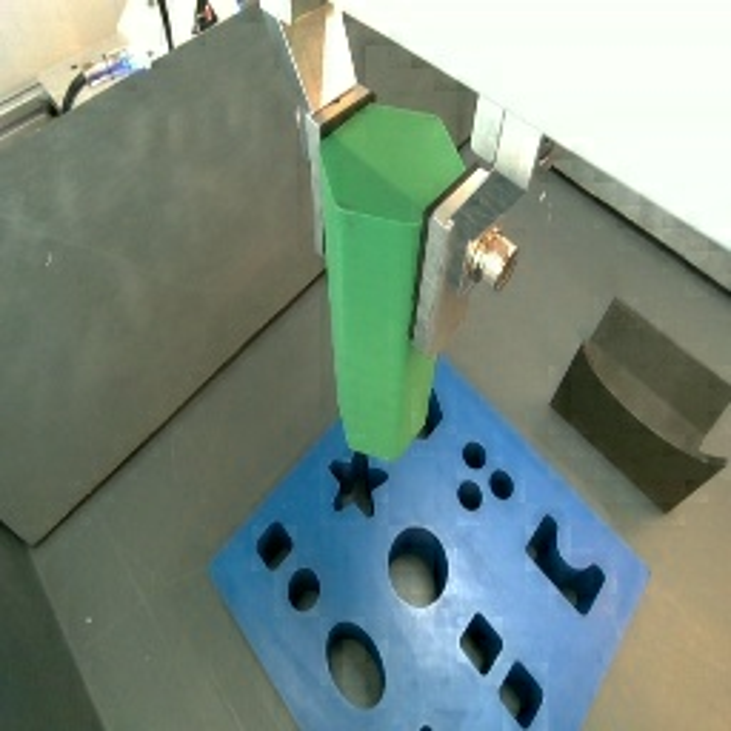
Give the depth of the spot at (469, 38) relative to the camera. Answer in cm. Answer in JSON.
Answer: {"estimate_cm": 8.1}
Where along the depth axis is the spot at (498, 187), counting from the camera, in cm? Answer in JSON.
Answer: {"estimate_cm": 10.2}
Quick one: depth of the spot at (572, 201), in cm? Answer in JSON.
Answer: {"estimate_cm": 56.4}
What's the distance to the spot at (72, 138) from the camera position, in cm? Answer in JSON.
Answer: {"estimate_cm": 37.2}
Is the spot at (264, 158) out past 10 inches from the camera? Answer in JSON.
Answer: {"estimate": true}
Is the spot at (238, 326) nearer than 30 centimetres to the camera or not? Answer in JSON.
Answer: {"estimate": false}
